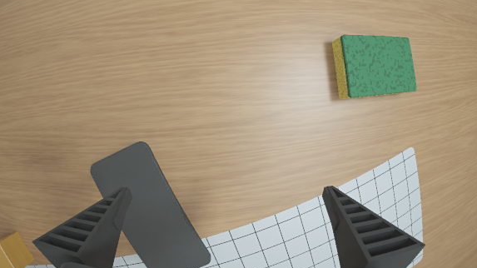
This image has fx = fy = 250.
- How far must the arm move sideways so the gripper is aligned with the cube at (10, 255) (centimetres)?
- Best guess: 28.2 centimetres left.
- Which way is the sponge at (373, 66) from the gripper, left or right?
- I'd say right.
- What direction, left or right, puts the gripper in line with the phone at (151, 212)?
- left
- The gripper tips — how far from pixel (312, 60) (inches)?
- Around 7.7 inches, I'd say.
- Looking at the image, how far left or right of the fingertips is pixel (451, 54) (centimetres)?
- For pixel (451, 54): 35.7 centimetres right.
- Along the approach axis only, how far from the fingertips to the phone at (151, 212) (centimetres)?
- Roughly 6.8 centimetres ahead of the tips.
